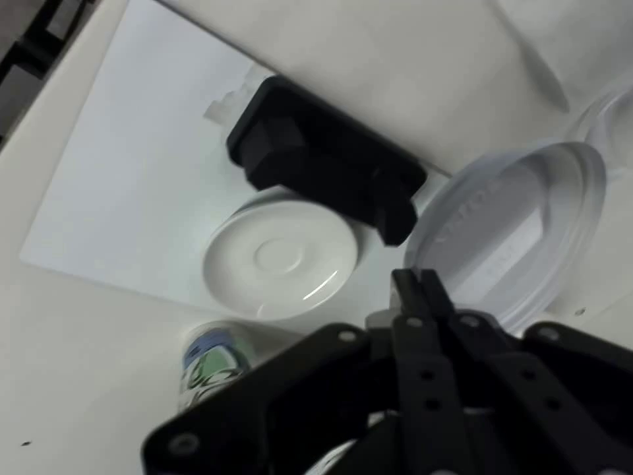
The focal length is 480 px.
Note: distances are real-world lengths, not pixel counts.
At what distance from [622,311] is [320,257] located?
16.90 inches

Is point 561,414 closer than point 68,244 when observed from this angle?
Yes

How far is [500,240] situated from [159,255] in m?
0.248

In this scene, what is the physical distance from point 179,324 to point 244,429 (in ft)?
1.123

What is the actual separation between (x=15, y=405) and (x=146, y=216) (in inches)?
9.54

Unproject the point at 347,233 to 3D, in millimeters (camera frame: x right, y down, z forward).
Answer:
(23, -3, 362)

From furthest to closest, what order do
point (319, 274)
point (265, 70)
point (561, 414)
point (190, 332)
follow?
point (190, 332) > point (319, 274) > point (265, 70) > point (561, 414)

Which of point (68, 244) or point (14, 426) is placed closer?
point (68, 244)

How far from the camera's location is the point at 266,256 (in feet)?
1.220

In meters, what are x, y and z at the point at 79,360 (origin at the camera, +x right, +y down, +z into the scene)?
(-0.200, 0.104, 0.414)

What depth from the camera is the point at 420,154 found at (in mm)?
359

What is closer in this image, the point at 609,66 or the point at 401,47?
the point at 401,47

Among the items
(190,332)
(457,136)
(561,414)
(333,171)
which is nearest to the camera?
(561,414)

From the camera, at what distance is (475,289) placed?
0.212m

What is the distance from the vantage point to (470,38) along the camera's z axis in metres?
0.307

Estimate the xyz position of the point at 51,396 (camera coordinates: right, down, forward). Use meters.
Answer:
(-0.236, 0.142, 0.436)

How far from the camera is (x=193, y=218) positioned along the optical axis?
13.50 inches

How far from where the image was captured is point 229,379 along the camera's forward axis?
0.376 meters

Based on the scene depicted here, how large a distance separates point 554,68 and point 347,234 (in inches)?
7.29

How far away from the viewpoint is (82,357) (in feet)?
1.353

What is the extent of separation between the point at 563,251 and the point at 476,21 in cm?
17.0

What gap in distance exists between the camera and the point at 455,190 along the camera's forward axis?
16.7cm

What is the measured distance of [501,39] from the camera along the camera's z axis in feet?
1.024
